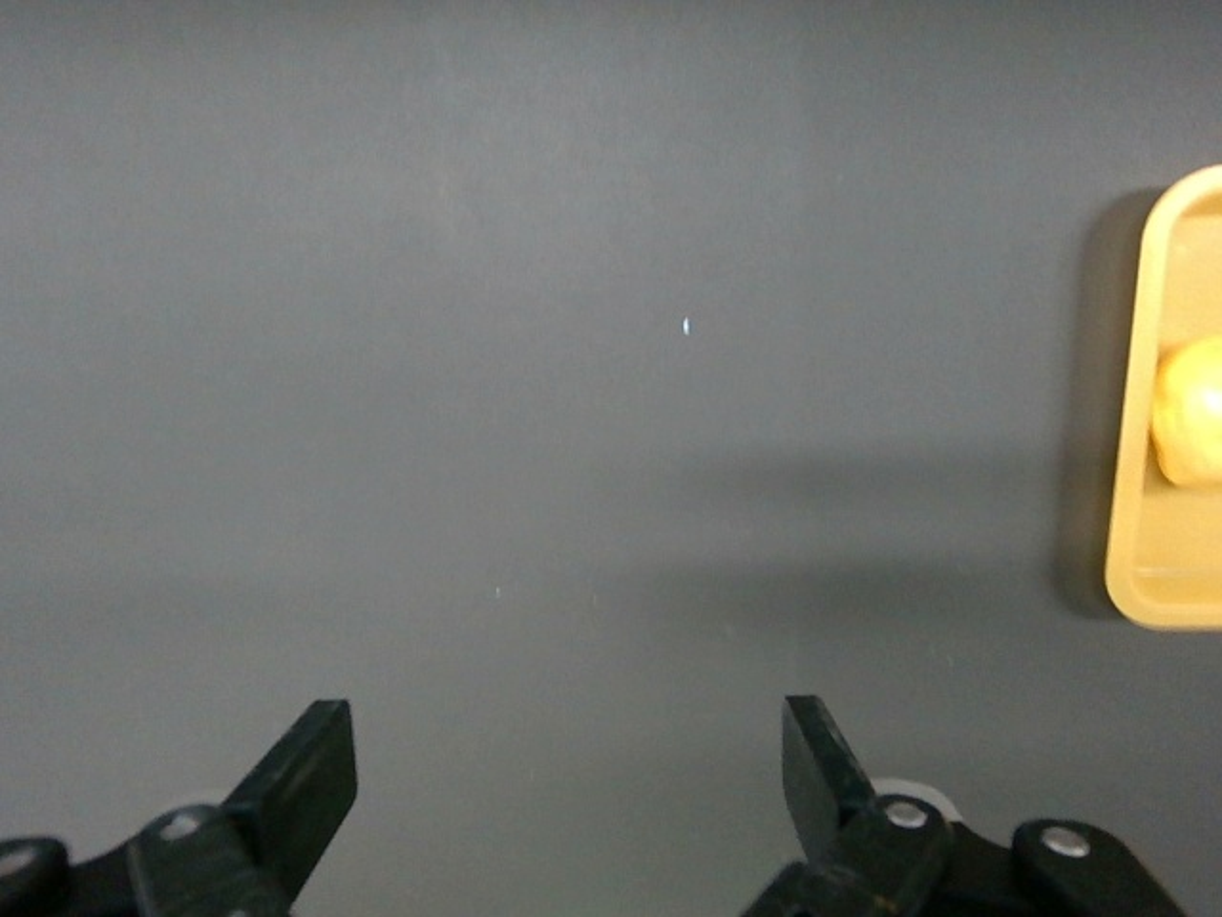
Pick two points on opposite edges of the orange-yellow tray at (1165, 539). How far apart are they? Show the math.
True size ~ 25.5 cm
Edge pixels: (1163, 195), (1163, 627)
Size in the image = 627 - 195 = 432 px
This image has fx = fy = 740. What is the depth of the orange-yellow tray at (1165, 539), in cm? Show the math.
Depth = focal length * true size / size in the image = 740 * 25.5 / 432 = 43.7 cm
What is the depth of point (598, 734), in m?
0.535
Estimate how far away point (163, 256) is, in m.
0.479
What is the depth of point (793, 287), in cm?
44.9
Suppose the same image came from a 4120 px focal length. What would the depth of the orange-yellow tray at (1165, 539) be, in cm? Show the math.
Depth = focal length * true size / size in the image = 4120 * 25.5 / 432 = 243.2 cm
